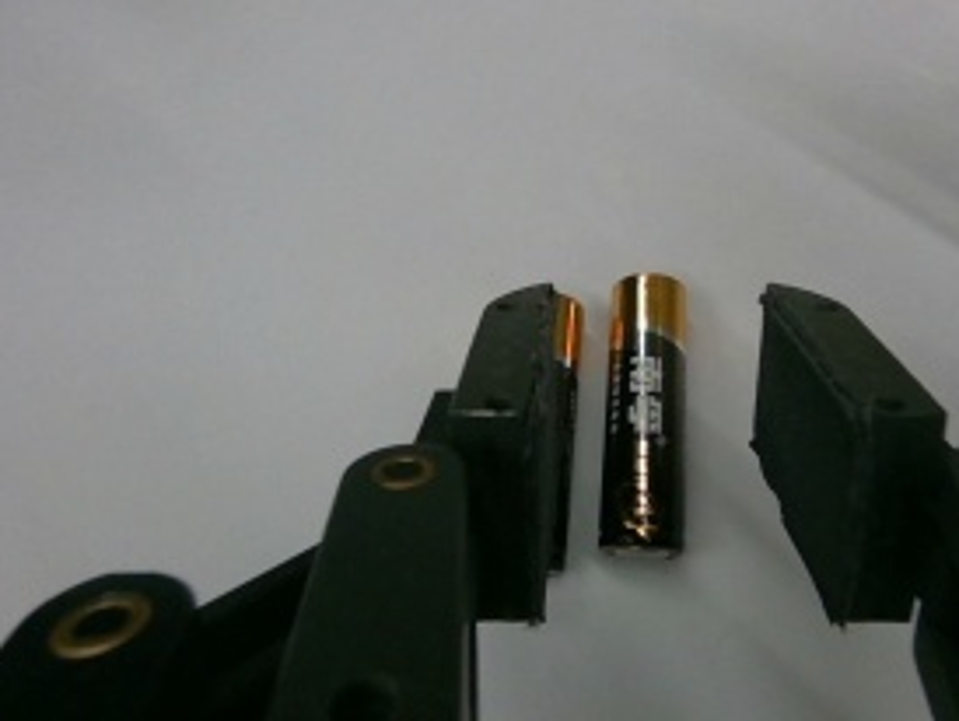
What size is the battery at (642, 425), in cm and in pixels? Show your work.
Physical size ≈ 5.0 cm
Opposite edges: (642, 274), (642, 551)
Size in pixels = 551 - 274 = 277 px
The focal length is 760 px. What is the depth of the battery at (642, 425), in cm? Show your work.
Depth = focal length * physical size / size in pixels = 760 * 5.0 / 277 = 13.7 cm
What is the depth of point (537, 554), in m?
0.078
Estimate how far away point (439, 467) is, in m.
0.071
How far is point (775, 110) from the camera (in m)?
0.172
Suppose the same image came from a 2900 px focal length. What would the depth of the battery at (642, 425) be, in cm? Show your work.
Depth = focal length * physical size / size in pixels = 2900 * 5.0 / 277 = 52.3 cm
